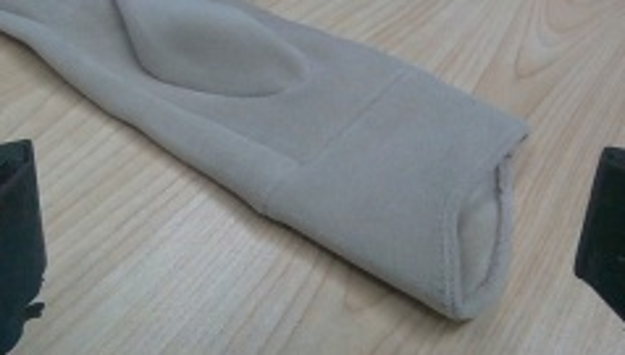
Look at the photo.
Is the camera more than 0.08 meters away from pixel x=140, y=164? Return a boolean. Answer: true
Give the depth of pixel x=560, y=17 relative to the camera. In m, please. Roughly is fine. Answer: roughly 0.26 meters
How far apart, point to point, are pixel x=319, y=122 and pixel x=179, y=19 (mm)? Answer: roughly 62 millimeters
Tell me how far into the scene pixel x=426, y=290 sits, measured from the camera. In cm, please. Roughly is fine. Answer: roughly 15 centimeters
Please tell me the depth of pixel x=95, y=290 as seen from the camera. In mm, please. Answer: roughly 140 millimeters
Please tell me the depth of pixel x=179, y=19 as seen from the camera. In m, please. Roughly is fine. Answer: roughly 0.20 meters
